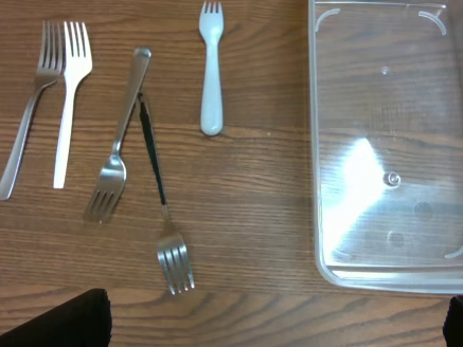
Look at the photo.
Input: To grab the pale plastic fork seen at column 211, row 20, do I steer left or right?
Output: left
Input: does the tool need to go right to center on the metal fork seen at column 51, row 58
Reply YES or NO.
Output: NO
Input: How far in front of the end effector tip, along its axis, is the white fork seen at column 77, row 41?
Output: 318 millimetres
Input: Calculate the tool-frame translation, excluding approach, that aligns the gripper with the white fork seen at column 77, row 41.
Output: left by 213 millimetres, up by 50 millimetres
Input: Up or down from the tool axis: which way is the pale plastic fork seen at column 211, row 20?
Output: up
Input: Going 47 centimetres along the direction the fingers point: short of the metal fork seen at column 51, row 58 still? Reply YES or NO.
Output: NO
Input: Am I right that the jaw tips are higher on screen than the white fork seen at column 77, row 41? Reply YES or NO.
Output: NO
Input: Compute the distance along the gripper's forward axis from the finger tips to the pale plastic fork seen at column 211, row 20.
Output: 338 millimetres
